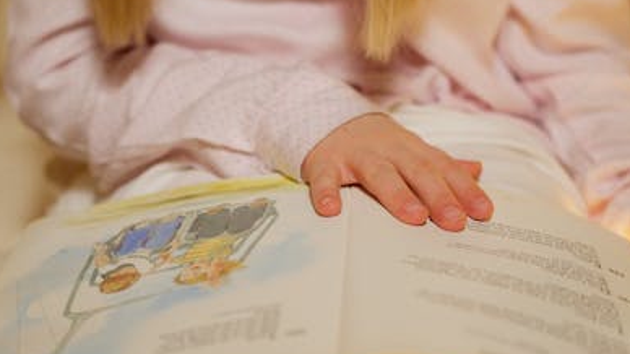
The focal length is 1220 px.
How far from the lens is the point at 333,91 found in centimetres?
73

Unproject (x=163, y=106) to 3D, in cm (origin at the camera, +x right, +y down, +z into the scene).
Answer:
(-10, -5, 78)

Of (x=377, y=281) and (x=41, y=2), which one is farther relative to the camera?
(x=41, y=2)

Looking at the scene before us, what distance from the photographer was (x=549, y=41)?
2.80ft

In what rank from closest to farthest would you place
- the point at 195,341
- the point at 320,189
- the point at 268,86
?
the point at 195,341 < the point at 320,189 < the point at 268,86

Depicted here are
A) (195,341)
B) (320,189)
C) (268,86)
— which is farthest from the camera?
(268,86)

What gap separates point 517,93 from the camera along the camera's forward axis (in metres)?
0.85

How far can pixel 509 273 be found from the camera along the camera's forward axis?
0.55 meters

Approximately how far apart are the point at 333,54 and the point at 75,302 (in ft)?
1.05

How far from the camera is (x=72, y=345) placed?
20.7 inches

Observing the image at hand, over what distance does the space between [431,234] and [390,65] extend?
0.27 metres

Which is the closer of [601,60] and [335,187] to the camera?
[335,187]

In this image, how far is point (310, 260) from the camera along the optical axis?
55 cm

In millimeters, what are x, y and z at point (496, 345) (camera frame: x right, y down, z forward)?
(72, 67, 484)

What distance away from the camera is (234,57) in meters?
0.80

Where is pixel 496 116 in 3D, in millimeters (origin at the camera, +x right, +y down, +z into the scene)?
(123, -41, 825)

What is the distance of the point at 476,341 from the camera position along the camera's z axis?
19.0 inches

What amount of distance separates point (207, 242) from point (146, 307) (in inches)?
2.5

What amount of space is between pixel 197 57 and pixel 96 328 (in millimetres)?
309

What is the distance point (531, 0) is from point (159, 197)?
0.33m

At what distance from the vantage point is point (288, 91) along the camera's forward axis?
0.74m

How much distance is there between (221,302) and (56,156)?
523 mm

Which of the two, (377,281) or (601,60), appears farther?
(601,60)
